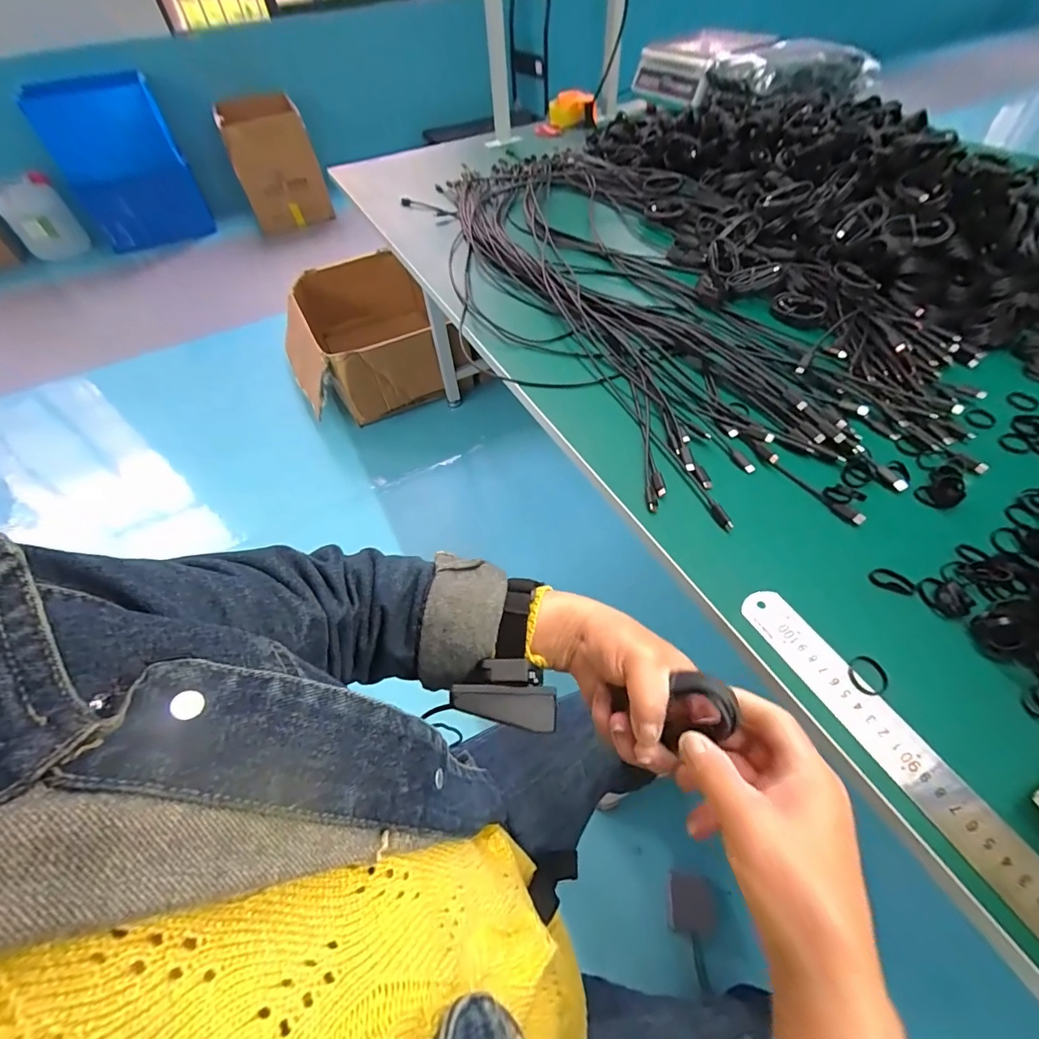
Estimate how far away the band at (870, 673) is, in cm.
34.0
